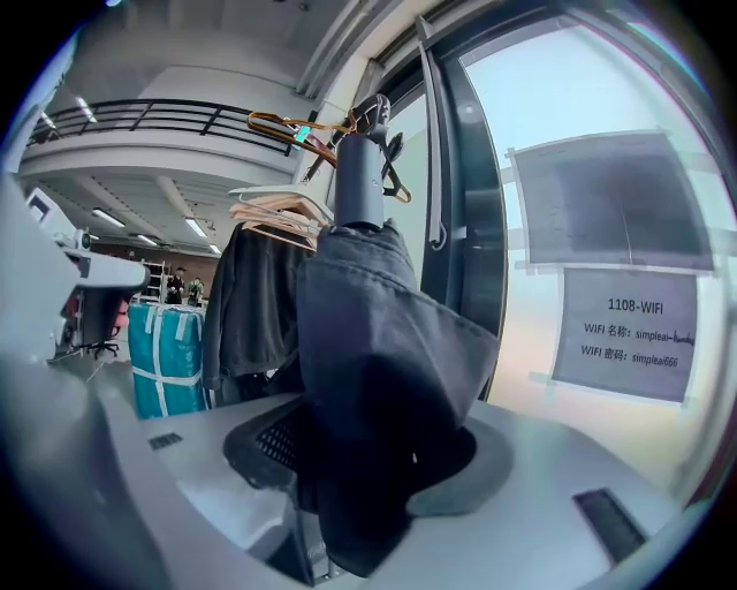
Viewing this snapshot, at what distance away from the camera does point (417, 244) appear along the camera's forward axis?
20.27 inches

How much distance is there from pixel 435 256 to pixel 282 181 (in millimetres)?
2166

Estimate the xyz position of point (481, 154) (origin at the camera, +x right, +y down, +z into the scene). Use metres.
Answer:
(0.308, -0.395, 0.345)

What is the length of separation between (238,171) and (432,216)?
2.271 meters

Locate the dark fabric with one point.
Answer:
[374,358]

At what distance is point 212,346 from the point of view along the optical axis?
1.578 feet

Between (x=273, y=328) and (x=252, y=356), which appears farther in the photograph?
(x=273, y=328)

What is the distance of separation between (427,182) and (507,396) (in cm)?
55.5

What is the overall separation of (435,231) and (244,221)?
624mm

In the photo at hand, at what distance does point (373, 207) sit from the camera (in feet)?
0.347

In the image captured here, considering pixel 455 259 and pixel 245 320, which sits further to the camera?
pixel 245 320

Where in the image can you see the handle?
(359, 174)

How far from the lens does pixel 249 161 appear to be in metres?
1.443

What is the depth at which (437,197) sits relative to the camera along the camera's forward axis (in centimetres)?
38.1

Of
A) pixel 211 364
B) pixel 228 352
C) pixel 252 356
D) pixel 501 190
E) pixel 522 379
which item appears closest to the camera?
pixel 522 379

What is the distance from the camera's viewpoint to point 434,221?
0.380m

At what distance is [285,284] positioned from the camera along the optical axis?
75.8cm

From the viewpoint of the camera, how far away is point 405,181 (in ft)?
1.934

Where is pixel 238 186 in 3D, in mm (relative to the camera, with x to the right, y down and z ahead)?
(-1517, -1322, 1535)
